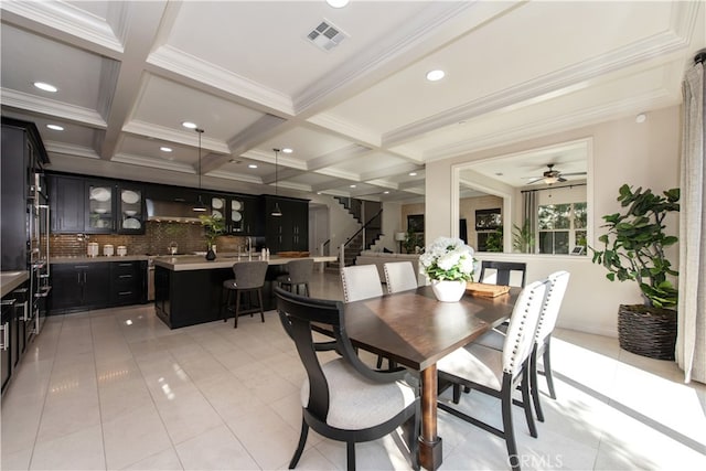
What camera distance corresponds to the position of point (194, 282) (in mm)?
4152

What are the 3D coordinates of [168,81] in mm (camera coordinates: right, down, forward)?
(-1886, -1577, 3000)

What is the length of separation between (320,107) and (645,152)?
377cm

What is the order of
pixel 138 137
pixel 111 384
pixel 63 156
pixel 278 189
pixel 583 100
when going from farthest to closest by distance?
pixel 278 189 > pixel 63 156 > pixel 138 137 > pixel 583 100 > pixel 111 384

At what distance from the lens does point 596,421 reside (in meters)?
1.94

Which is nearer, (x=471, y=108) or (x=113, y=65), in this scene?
(x=113, y=65)

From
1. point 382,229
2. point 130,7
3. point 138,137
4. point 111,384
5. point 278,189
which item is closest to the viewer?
point 130,7

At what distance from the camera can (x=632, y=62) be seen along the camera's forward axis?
8.30 feet

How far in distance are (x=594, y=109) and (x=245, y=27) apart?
4060 mm

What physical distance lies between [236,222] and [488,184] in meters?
6.56

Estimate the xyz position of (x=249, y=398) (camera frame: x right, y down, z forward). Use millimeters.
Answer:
(-792, 1254, 2258)

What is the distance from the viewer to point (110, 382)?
8.19ft

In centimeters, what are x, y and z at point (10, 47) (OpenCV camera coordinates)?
(-285, -156, 244)

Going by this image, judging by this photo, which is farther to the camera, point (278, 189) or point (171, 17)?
point (278, 189)

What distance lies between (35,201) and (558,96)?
19.2 ft

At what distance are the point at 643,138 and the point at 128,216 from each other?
8.01 meters

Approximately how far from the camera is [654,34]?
235cm

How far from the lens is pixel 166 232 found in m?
6.36

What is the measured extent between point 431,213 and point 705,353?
362cm

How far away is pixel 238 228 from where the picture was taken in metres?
7.40

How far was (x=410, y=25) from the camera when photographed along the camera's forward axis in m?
2.24

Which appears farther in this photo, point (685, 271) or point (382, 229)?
point (382, 229)

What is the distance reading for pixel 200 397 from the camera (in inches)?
89.5
